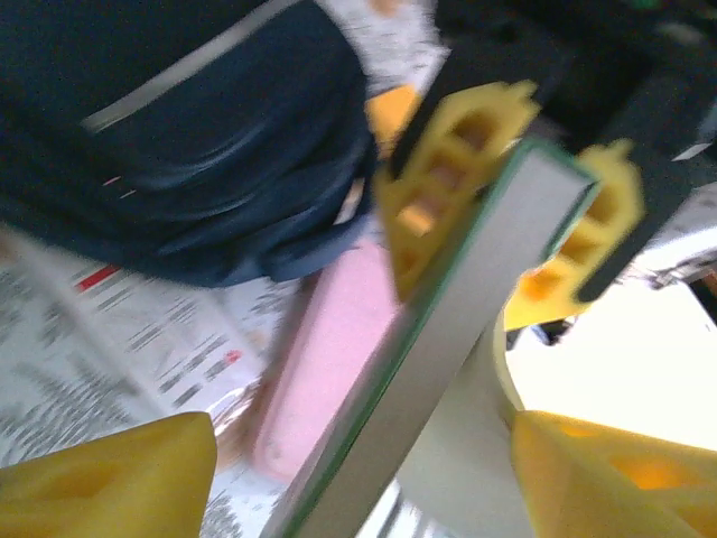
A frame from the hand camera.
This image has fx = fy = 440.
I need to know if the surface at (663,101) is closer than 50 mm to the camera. No.
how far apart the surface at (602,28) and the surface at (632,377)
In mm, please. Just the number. 643
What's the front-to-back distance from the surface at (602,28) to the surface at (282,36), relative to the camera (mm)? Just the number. 219
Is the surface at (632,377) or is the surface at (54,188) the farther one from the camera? surface at (632,377)
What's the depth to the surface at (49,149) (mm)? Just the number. 237
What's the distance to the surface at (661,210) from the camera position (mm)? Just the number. 101
